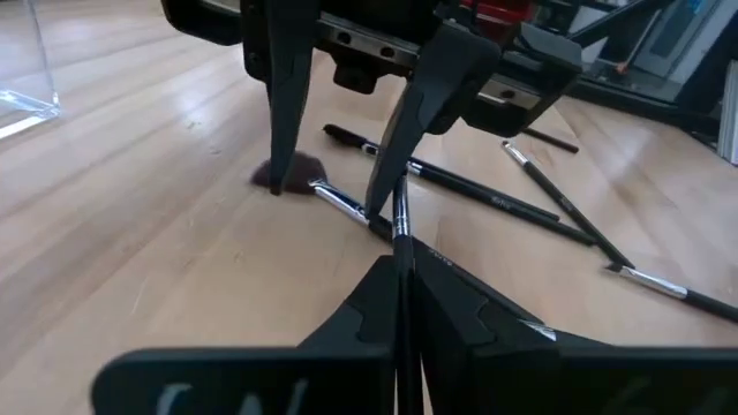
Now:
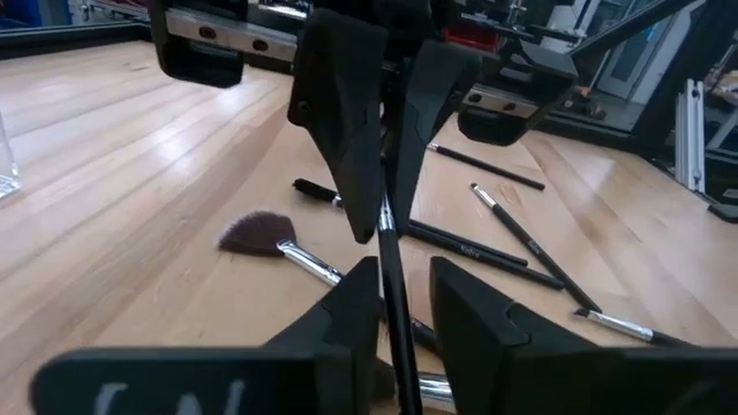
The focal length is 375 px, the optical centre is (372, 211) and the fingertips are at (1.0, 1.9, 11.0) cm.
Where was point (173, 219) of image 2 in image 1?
[206, 153]
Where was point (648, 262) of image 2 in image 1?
[685, 227]
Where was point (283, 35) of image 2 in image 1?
out of view
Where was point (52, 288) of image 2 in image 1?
[91, 207]
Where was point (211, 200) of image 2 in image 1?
[242, 138]
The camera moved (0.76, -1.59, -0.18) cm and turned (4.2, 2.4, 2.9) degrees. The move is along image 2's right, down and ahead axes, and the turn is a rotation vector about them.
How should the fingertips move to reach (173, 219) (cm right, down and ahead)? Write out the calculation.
Match in image 1: (206, 153)
Lens distortion: small
Without the rotation = (206, 153) rotated by (-4.2, -2.4, -2.9) degrees = (186, 189)
Parallax in y = 189 − 219 = -30 px
Pixels from centre = 189 − 211 = -22 px
Depth = (focal length × move down − pixels from centre × move ahead) / parallax = (375 × (-1.59) − (-22) × (-0.18)) / (-30) = (-596.25 − 3.96) / (-30) = -600.21 / (-30) = 20.0 cm
Right of the camera = (x − centre x) × depth / focal length = (173 − 372) × 20.0 / 375 = -10.6 cm
Down from the camera = (y − centre y) × depth / focal length = (219 − 211) × 20.0 / 375 = 0.4 cm
Offset = (right, down, depth) − fingertips = (-10.6, 0.4, 20.0) − (1.0, 1.9, 11.0) = (-11.6, -1.5, 9.0) cm
Between the fingers? no
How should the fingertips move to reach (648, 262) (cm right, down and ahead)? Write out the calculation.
Match in image 1: (685, 227)
Lens distortion: small
Without the rotation = (685, 227) rotated by (-4.2, -2.4, -2.9) degrees = (662, 239)
Parallax in y = 239 − 262 = -23 px
Pixels from centre = 239 − 211 = 28 px
Depth = (focal length × move down − pixels from centre × move ahead) / parallax = (375 × (-1.59) − 28 × (-0.18)) / (-23) = (-596.25 − (-5.04)) / (-23) = -591.21 / (-23) = 25.7 cm
Right of the camera ≈ 19.2 cm
Down from the camera ≈ 3.5 cm
Offset = (right, down, depth) − fingertips = (19.2, 3.5, 25.7) − (1.0, 1.9, 11.0) = (18.2, 1.6, 14.7) cm
Between the fingers? no
